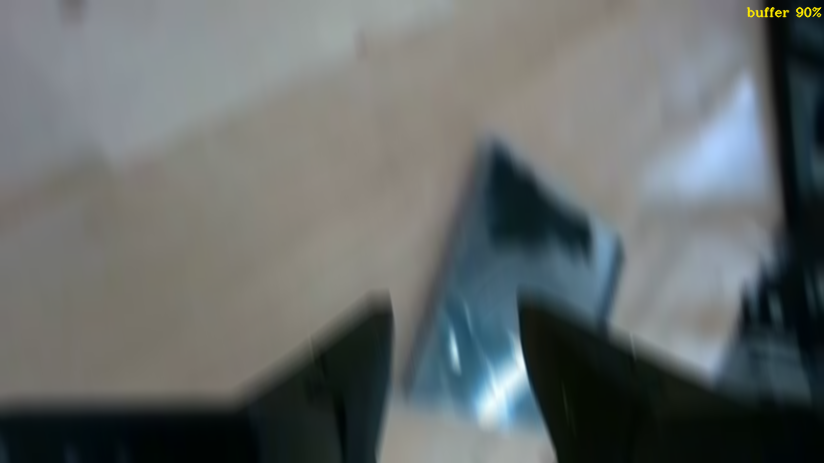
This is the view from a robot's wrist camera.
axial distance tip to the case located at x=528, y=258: 10 cm
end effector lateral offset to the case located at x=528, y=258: 5 cm to the right
